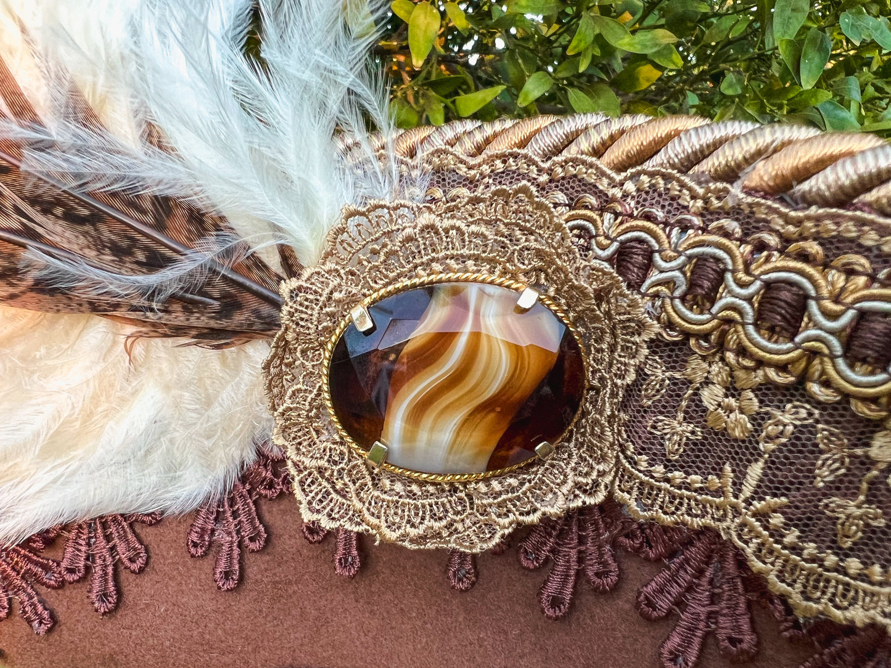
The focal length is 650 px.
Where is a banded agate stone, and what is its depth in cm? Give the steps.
Pixel: (456, 378)
Edge pixels: (330, 382), (583, 375)
Size in pixels = √((583 − 330)² + (382 − 375)²) = 253 px
Physical size ≈ 3.9 cm
Distance = focal length × physical size ÷ size in pixels = 650 × 3.9 ÷ 253 = 10.0 cm
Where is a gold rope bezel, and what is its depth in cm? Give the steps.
Pixel: (422, 284)
Edge pixels: (324, 395), (580, 338)
Size in pixels = √((580 − 324)² + (395 − 338)²) = 262 px
Physical size ≈ 4.1 cm
Distance = focal length × physical size ÷ size in pixels = 650 × 4.1 ÷ 262 = 10.2 cm
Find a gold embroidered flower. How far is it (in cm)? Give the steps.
Pixel: (725, 395)
Edge pixels: (698, 356), (750, 432)
Size in pixels = √((750 − 698)² + (432 − 356)²) = 92 px
Physical size ≈ 1.3 cm
Distance = focal length × physical size ÷ size in pixels = 650 × 1.3 ÷ 92 = 9.2 cm
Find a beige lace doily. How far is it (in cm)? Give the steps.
Pixel: (452, 250)
Edge pixels: (316, 520), (570, 234)
Size in pixels = √((570 − 316)² + (520 − 234)²) = 383 px
Physical size ≈ 6.1 cm
Distance = focal length × physical size ÷ size in pixels = 650 × 6.1 ÷ 383 = 10.4 cm
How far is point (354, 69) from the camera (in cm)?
11.3
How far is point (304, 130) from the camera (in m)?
0.108
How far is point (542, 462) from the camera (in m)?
0.108
